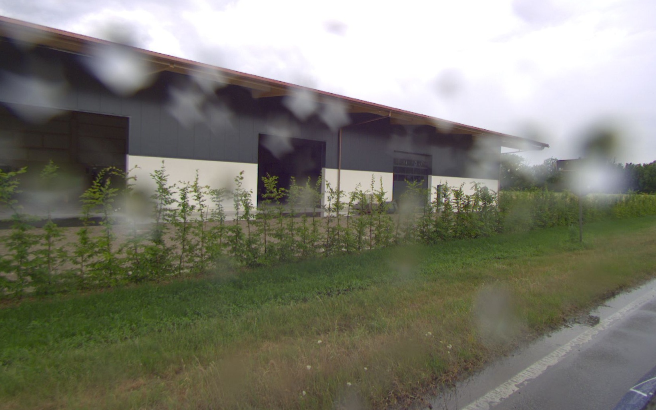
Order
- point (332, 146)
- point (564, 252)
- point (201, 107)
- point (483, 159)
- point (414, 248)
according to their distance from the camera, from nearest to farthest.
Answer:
point (414, 248)
point (564, 252)
point (201, 107)
point (332, 146)
point (483, 159)

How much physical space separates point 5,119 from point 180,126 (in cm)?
2317

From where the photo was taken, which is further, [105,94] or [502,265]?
[105,94]

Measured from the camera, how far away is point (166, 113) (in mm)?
22348

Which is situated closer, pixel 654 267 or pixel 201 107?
pixel 654 267

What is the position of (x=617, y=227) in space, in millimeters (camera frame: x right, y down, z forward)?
(14487, 1057, 20107)

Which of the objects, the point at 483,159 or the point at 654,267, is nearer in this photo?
the point at 654,267

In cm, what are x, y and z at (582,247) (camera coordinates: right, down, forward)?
(756, 121, 1192)

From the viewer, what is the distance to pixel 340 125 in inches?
1220

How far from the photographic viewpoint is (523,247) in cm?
1213

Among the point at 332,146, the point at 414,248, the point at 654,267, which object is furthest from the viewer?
the point at 332,146

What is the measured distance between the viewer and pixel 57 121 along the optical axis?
37004mm

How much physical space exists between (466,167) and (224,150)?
2873 centimetres

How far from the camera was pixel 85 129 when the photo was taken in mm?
38480

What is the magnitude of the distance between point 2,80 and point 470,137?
40.0 m

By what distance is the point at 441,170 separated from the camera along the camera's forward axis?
40.4 m

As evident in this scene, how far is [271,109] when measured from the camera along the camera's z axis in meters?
26.9

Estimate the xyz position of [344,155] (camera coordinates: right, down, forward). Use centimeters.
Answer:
(130, -379, 3149)

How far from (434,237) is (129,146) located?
17156 mm

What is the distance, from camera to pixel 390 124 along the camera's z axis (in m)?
34.8

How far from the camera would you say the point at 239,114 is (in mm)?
25309

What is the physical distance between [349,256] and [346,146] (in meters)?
23.3

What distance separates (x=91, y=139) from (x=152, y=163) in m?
22.1
